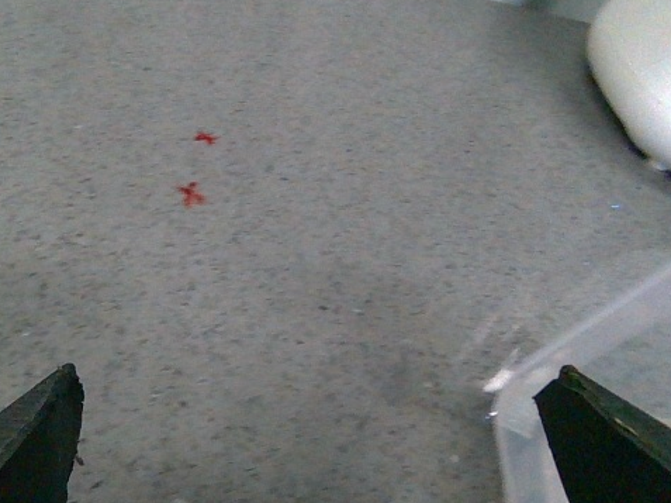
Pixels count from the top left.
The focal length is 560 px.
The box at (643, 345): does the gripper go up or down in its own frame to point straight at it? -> Move the gripper down.
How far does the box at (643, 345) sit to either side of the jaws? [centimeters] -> Looks like 17.8cm right.
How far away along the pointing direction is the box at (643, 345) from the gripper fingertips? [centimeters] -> That'd be 13.8cm.
